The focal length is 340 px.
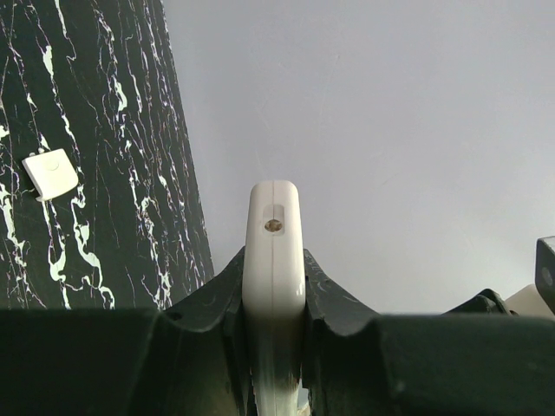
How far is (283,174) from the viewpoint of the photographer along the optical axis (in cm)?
75.6

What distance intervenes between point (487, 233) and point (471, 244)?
44 millimetres

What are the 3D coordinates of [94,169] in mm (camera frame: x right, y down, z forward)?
(-189, -43, 344)

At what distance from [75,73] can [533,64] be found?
32.87 inches

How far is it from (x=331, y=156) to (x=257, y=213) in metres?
0.663

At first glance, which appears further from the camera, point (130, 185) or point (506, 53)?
point (506, 53)

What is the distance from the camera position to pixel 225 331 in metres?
0.067

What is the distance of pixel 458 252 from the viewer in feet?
2.533

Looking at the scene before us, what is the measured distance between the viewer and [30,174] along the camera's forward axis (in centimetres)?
25.4

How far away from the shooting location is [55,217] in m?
0.280

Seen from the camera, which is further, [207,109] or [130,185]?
[207,109]

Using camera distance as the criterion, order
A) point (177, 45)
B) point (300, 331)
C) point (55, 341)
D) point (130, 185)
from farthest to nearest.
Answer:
point (177, 45) > point (130, 185) > point (300, 331) > point (55, 341)

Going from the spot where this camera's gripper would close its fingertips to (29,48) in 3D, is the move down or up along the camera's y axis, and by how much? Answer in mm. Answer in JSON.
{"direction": "up", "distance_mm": 155}

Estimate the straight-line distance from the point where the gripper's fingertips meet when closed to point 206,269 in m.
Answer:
0.561

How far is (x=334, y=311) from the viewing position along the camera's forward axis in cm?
8.0

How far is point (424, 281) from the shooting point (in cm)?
78.7

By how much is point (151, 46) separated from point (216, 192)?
0.321 metres

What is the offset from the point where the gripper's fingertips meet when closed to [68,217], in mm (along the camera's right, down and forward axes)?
(-183, -13, 146)

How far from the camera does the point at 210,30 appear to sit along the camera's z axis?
71.2 centimetres

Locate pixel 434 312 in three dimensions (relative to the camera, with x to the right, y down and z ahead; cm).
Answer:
(36.9, 24.0, 79.7)

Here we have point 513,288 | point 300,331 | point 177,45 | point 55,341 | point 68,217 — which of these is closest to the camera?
point 55,341

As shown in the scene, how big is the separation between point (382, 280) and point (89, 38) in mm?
711

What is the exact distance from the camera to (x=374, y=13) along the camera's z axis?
69.5cm

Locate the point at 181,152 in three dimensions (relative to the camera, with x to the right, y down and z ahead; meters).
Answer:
(-0.181, -0.109, 0.631)

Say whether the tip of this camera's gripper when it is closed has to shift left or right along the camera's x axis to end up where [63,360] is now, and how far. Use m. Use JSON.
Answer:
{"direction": "left", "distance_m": 0.018}

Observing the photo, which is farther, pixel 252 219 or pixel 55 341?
pixel 252 219

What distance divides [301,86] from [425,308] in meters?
0.588
